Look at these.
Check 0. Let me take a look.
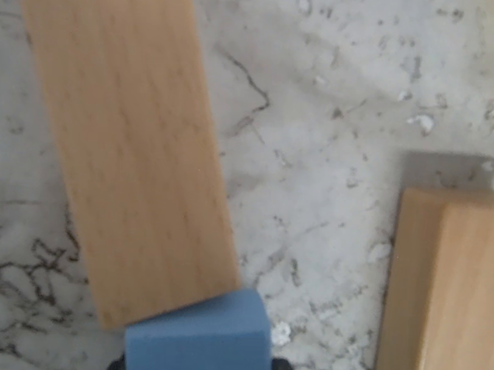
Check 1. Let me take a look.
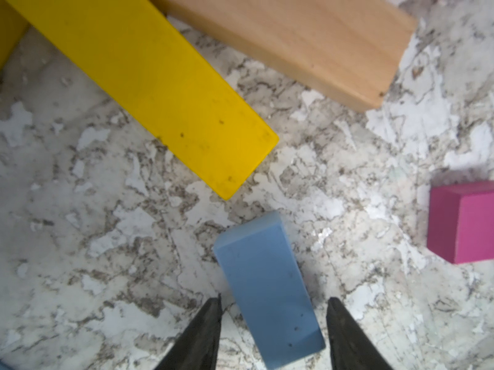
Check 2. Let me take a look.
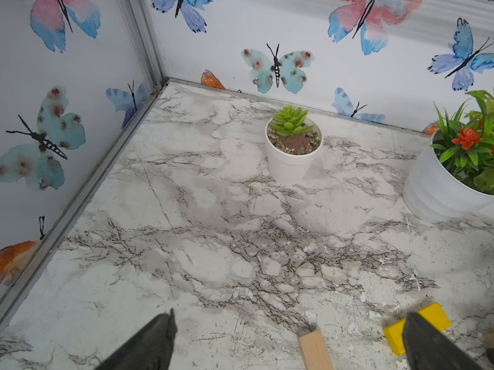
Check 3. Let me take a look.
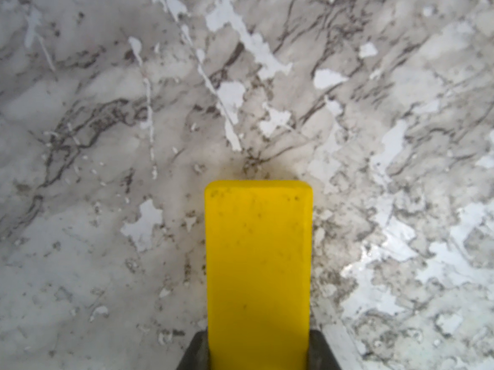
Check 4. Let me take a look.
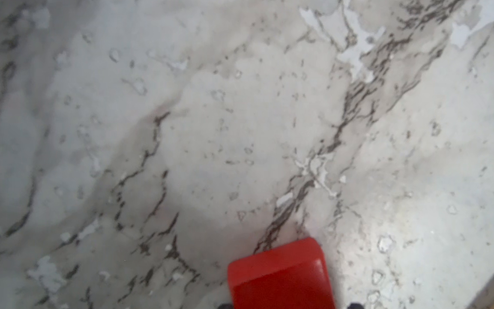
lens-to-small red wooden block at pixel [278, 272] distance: 8.4 centimeters
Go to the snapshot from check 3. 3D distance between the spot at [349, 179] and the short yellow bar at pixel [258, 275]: 4.1 centimeters
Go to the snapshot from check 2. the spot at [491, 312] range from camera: 29.0 centimeters
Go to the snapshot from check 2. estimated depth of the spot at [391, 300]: 30.6 centimeters
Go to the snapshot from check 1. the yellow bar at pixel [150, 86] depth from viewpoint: 7.4 centimeters
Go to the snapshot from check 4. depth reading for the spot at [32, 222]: 9.6 centimeters
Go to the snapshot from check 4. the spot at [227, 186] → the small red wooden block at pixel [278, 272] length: 3.0 centimeters
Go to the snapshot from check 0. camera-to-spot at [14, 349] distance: 8.9 centimeters
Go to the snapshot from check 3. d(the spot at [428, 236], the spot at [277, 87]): 6.7 centimeters
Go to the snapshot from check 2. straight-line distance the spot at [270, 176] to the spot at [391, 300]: 26.4 centimeters
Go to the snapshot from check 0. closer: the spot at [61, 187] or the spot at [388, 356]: the spot at [61, 187]
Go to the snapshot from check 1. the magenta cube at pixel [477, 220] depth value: 7.5 centimeters
